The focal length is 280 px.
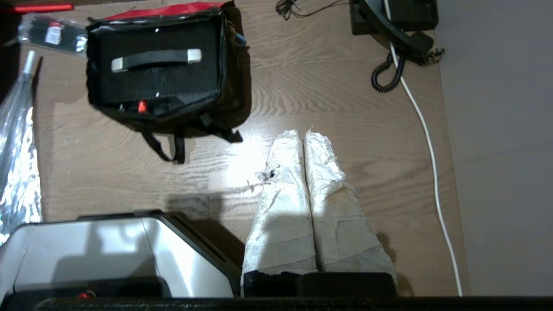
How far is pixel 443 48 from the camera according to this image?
69.7 cm

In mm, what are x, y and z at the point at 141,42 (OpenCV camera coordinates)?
(-304, -256, 612)

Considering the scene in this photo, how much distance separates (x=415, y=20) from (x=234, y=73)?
48.1 cm

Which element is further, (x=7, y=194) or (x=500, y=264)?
(x=7, y=194)

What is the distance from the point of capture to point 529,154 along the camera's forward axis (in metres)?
0.459

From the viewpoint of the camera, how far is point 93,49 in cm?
60.9

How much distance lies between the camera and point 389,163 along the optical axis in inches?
27.30

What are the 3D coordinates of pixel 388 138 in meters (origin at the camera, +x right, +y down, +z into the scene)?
(0.277, -0.048, 0.702)

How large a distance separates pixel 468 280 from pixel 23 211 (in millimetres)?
1104

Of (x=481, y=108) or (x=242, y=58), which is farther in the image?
(x=242, y=58)

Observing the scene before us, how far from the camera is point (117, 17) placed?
2.059ft

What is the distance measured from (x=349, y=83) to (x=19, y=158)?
89.1cm

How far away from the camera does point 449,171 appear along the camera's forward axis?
68.6 centimetres

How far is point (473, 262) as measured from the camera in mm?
631

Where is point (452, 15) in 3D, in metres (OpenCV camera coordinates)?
(0.411, -0.335, 0.648)

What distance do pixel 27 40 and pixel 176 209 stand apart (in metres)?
0.669

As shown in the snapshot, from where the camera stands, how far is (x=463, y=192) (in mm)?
654

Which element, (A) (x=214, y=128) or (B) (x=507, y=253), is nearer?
(B) (x=507, y=253)

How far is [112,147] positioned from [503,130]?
892mm

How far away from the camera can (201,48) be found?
1.966ft

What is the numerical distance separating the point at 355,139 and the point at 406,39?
26.9 cm
